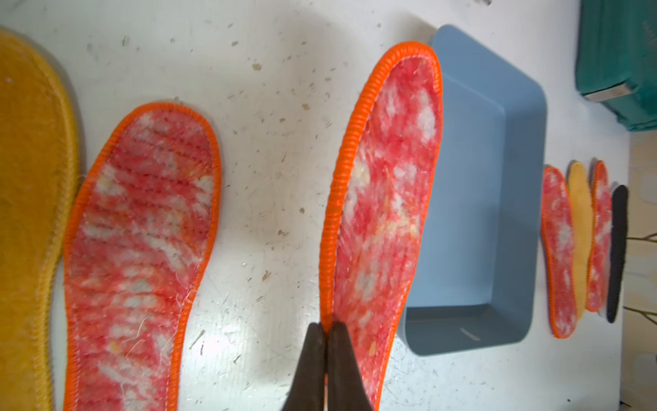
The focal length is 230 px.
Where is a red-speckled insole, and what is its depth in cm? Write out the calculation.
Position in the image: (555, 207)
Edges: (551, 167), (567, 337)
Size in pixels = sqrt((567 - 551)**2 + (337 - 167)**2) = 171 px
Real size ~ 24.3 cm
Depth = focal length * real size / size in pixels = 230 * 24.3 / 171 = 32.7 cm
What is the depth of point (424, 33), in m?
0.244
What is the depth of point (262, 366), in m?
0.176
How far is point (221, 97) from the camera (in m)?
0.166
